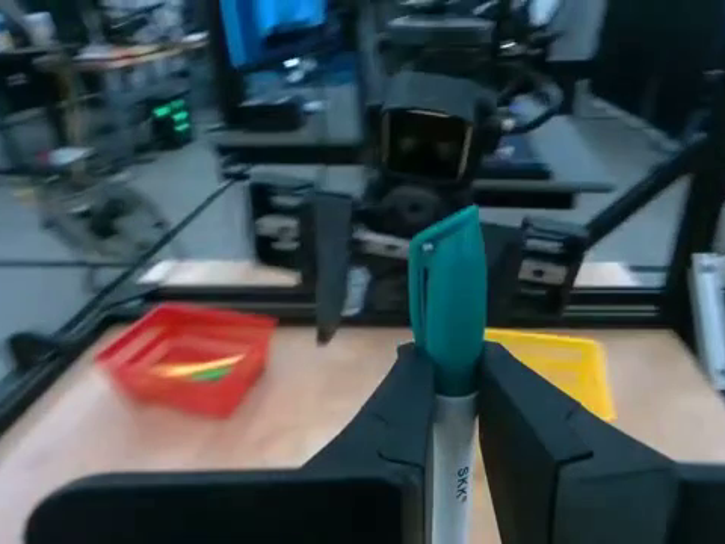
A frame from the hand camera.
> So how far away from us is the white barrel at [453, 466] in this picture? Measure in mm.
The white barrel at [453, 466] sits about 106mm away.
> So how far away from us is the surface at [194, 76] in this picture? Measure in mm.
The surface at [194, 76] sits about 4880mm away.
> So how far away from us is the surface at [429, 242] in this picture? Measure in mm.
The surface at [429, 242] sits about 97mm away.
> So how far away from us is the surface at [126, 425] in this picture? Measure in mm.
The surface at [126, 425] sits about 504mm away.
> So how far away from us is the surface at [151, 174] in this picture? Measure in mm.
The surface at [151, 174] sits about 3955mm away.
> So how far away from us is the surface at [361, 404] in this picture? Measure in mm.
The surface at [361, 404] sits about 505mm away.
